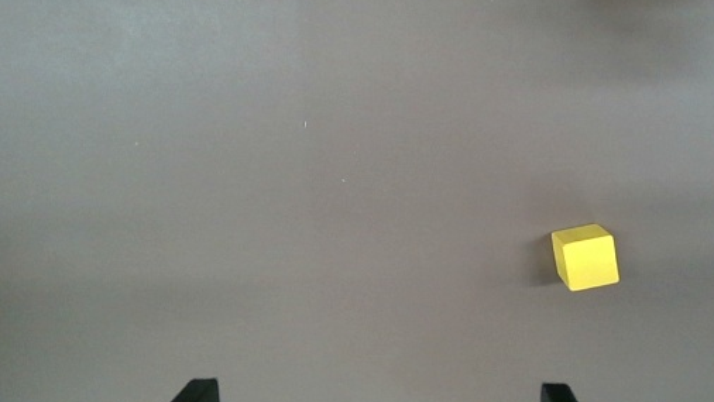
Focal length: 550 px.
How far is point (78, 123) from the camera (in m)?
0.550
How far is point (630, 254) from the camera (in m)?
0.574
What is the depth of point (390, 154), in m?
0.555
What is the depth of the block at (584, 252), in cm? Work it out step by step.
Actual span ≈ 6.0 cm
Endpoints: (578, 228), (593, 286)
Apparent span = √((593 − 578)² + (286 − 228)²) = 60 px
Distance from the camera = focal length × actual span / apparent span = 550 × 6.0 / 60 = 55.0 cm
